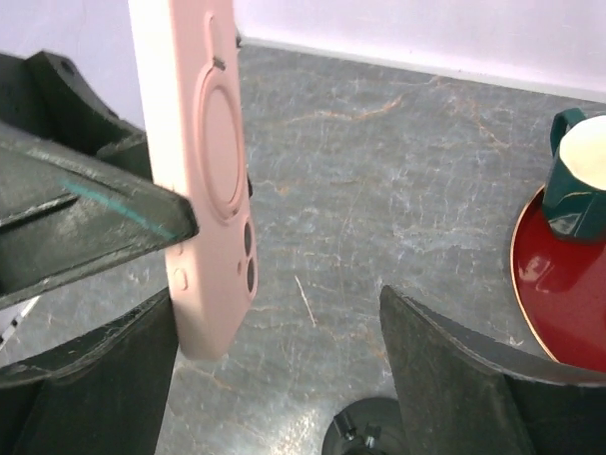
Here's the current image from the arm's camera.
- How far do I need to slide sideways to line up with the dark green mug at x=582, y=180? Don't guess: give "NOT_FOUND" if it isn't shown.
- Probably 0.248 m right.
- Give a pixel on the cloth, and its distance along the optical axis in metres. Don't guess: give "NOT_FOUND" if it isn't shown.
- NOT_FOUND
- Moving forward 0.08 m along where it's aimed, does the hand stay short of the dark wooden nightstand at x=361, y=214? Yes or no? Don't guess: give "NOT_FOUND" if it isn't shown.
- NOT_FOUND
